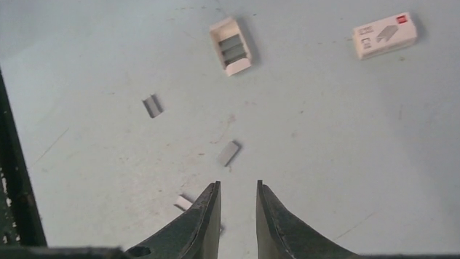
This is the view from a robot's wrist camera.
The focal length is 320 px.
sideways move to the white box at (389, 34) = 14.9 cm right
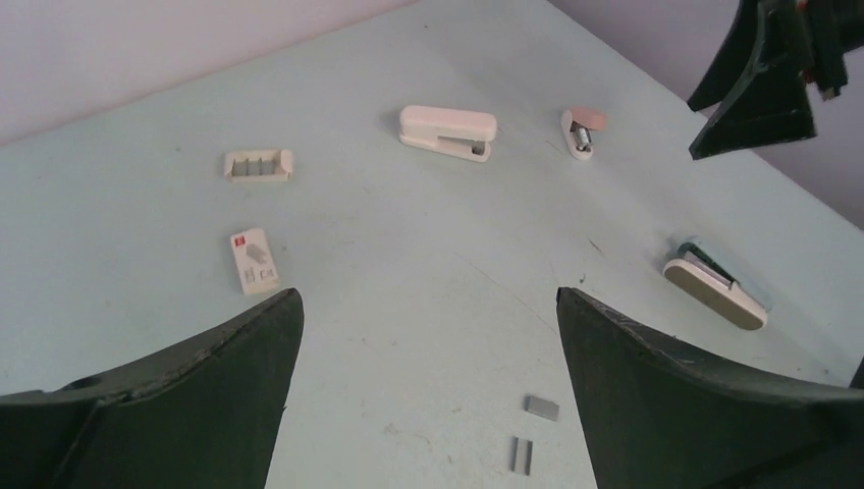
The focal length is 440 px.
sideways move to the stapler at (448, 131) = 1.8 cm right
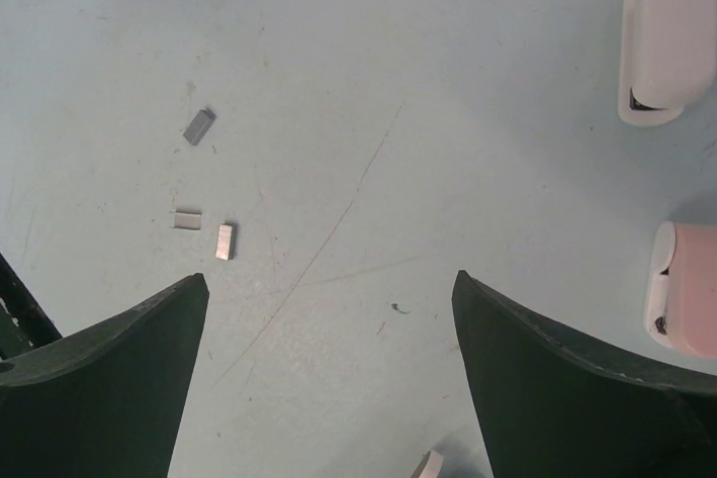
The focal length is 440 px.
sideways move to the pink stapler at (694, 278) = 17.0 cm right
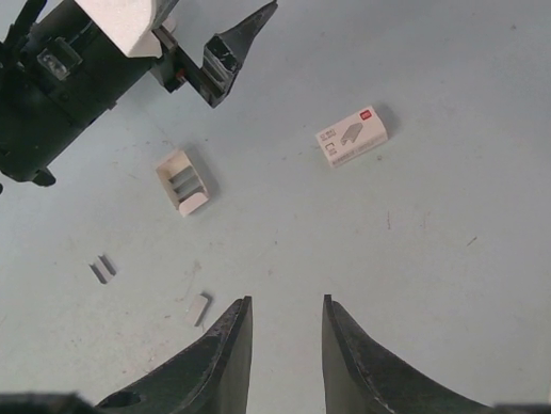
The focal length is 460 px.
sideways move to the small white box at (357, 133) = 5.9 cm right
